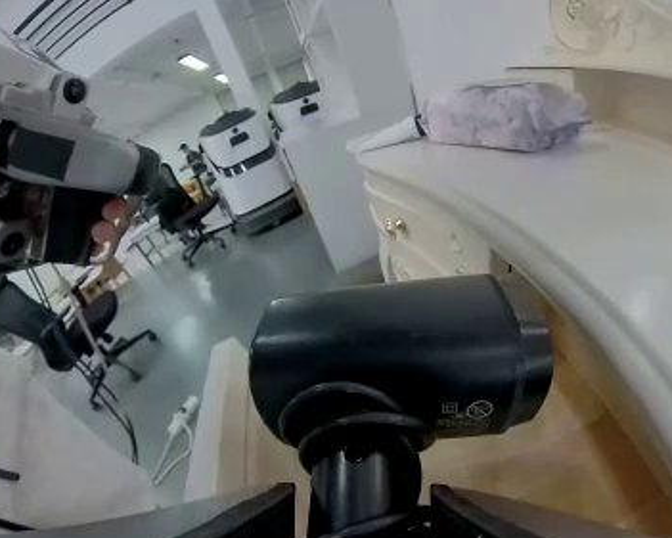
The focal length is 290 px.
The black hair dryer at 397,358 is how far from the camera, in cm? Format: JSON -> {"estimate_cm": 9.8}
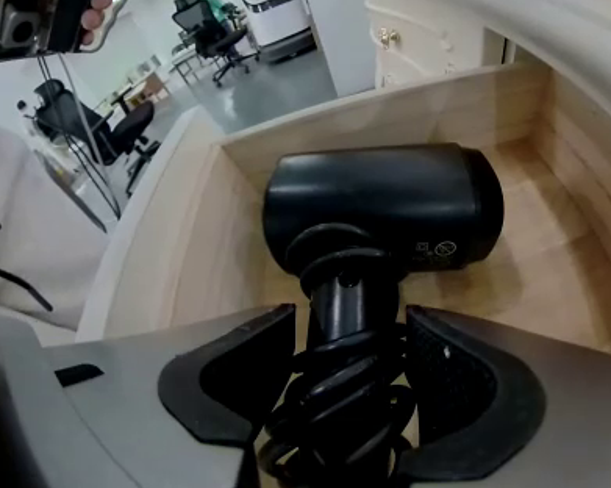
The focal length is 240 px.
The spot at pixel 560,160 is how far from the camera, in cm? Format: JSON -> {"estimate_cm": 10.9}
